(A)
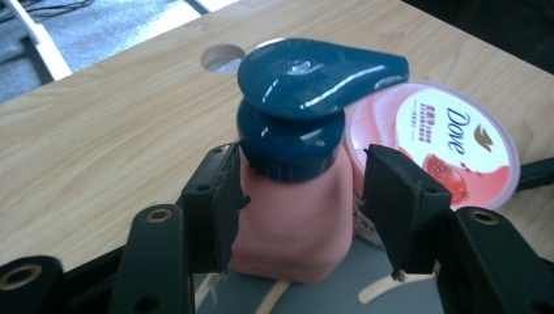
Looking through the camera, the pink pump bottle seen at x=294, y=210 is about 11 centimeters away.
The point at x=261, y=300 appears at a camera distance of 18 centimeters.
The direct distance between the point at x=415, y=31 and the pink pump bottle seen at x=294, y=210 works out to 33 centimeters.
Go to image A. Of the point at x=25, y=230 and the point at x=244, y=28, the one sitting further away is the point at x=244, y=28.
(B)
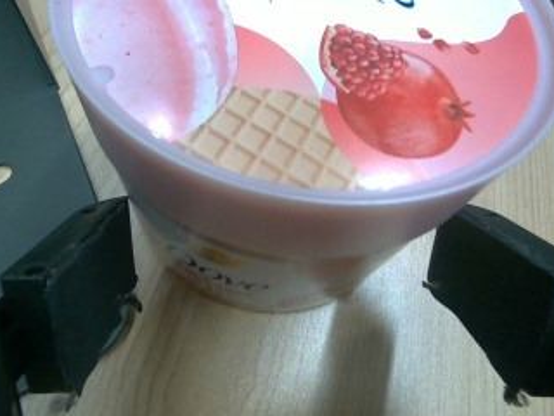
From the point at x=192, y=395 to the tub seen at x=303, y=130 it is 8 centimeters.
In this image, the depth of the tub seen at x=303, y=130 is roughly 7 centimeters.
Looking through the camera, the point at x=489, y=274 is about 8 centimeters away.
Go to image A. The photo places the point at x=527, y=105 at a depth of 28 centimeters.
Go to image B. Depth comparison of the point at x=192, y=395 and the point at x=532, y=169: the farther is the point at x=532, y=169.
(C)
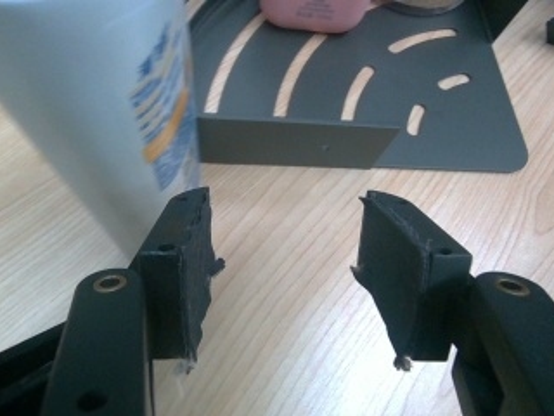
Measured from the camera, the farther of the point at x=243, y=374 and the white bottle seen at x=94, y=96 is the point at x=243, y=374.
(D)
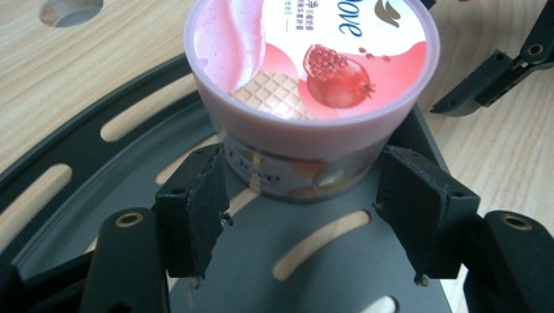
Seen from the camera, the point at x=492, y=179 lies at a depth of 16 centimeters.
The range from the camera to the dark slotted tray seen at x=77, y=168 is 14 centimeters.
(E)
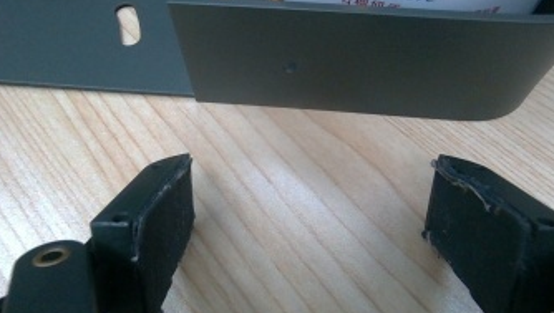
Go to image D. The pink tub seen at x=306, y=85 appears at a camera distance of 9 centimeters.
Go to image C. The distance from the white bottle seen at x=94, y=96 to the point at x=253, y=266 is 13 centimeters.
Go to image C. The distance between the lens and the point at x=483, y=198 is 22 centimeters.
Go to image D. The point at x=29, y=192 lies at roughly 13 centimeters from the camera.
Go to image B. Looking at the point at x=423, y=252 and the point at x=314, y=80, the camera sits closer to the point at x=314, y=80.
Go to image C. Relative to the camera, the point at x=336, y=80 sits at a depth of 24 centimeters.
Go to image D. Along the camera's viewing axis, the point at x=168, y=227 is 7 centimeters out.
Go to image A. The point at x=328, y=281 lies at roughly 19 centimeters from the camera.
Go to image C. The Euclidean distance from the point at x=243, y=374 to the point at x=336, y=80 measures 18 centimeters.
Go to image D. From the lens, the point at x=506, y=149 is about 17 centimeters away.
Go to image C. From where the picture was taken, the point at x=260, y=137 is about 18 centimeters away.
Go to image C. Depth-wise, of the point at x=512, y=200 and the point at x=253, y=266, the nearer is the point at x=253, y=266.
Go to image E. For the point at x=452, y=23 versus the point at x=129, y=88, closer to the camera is the point at x=452, y=23.
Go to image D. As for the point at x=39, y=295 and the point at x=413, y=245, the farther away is the point at x=413, y=245.
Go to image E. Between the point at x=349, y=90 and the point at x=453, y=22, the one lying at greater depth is the point at x=349, y=90.
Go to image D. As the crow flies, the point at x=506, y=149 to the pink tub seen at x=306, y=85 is 15 centimeters.
